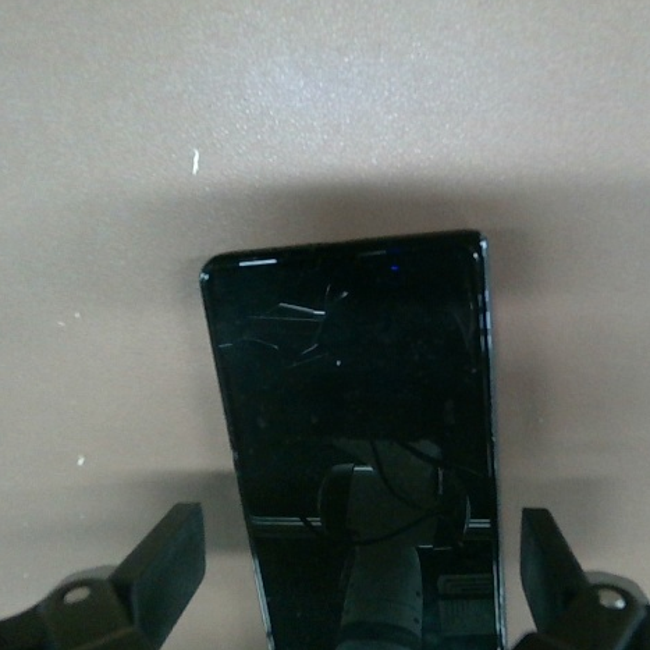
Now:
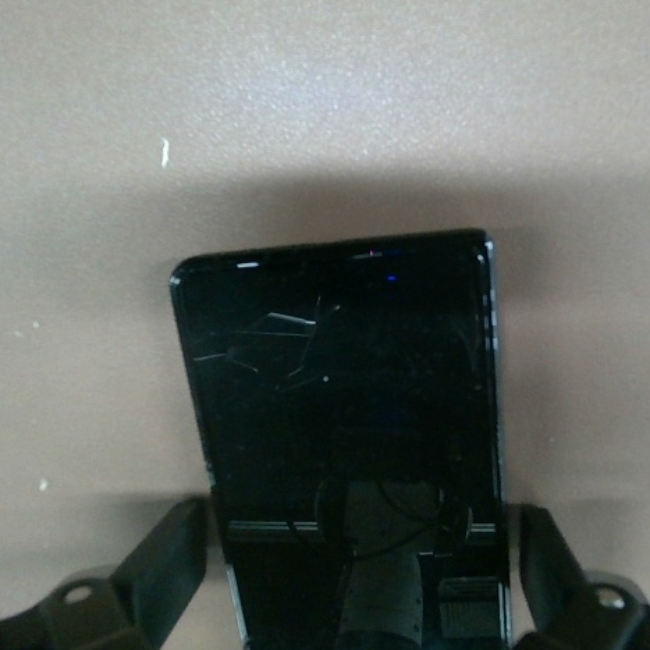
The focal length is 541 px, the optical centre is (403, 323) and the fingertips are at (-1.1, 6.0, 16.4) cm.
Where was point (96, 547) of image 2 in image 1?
[127, 519]
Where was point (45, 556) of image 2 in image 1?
[81, 526]
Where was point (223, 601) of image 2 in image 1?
[247, 576]
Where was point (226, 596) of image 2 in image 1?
[250, 571]
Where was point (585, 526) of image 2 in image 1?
[570, 501]
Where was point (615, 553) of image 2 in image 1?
[598, 527]
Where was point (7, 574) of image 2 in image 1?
[46, 543]
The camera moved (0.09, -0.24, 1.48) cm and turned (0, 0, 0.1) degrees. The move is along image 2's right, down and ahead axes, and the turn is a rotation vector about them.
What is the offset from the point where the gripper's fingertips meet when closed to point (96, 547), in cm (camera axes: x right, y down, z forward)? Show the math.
Match in image 1: (127, 519)
Lens distortion: small
Corrected for the turn = (127, 519) rotated by (0, 0, -0.1) degrees = (127, 519)
Parallax in x = 127 − 96 = 31 px
Pixels from centre = 127 − 403 = -276 px
Depth = (focal length × move right − pixels from centre × move ahead) / parallax = (541 × 0.09 − (-276) × 1.48) / 31 = (48.69 − (-408.48)) / 31 = 457.17 / 31 = 14.7 cm
Right of the camera = (x − centre x) × depth / focal length = (96 − 403) × 14.7 / 541 = -8.3 cm
Down from the camera = (y − centre y) × depth / focal length = (547 − 323) × 14.7 / 541 = 6.1 cm
From the fingertips = (right, down, depth) − fingertips = (-8.3, 6.1, 14.7) − (-1.1, 6.0, 16.4) = (-7.2, 0.1, -1.7) cm
Between the fingers? no
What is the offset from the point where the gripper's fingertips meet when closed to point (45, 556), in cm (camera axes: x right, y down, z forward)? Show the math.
Match in image 1: (81, 526)
Lens distortion: small
Corrected for the turn = (81, 526) rotated by (0, 0, -0.1) degrees = (81, 527)
Parallax in x = 81 − 45 = 36 px
Pixels from centre = 81 − 403 = -322 px
Depth = (focal length × move right − pixels from centre × move ahead) / parallax = (541 × 0.09 − (-322) × 1.48) / 36 = (48.69 − (-476.56)) / 36 = 525.25 / 36 = 14.6 cm
Right of the camera ≈ -9.8 cm
Down from the camera ≈ 6.4 cm
From the fingertips = (right, down, depth) − fingertips = (-9.8, 6.4, 14.6) − (-1.1, 6.0, 16.4) = (-8.7, 0.4, -1.8) cm
Between the fingers? no
